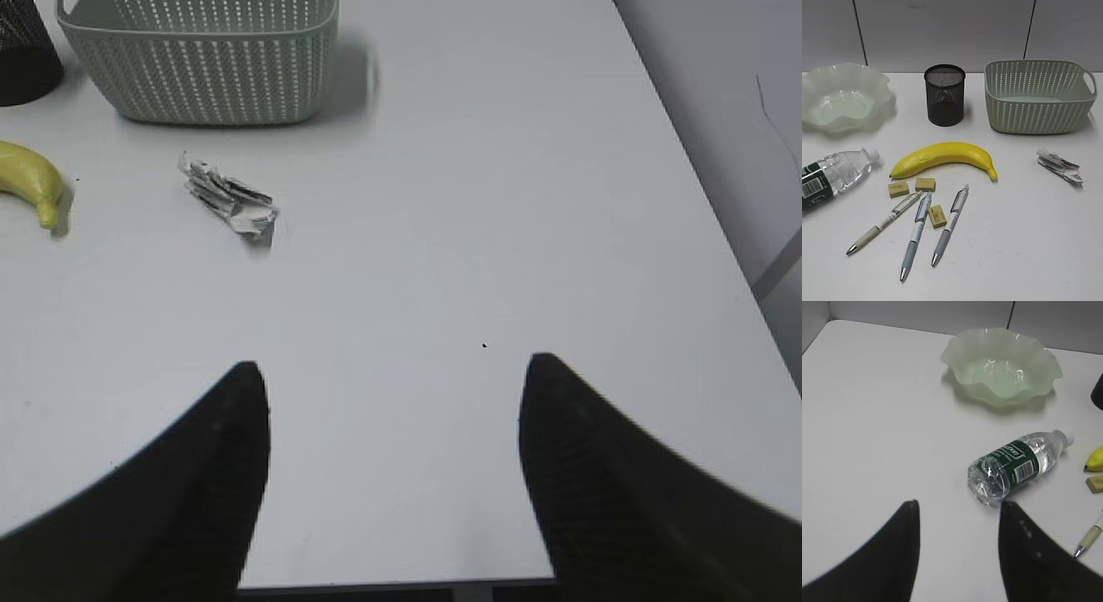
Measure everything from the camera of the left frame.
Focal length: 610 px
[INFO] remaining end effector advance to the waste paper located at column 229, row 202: 32.5 cm.
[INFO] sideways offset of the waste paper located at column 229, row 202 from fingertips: Left: 11.4 cm.
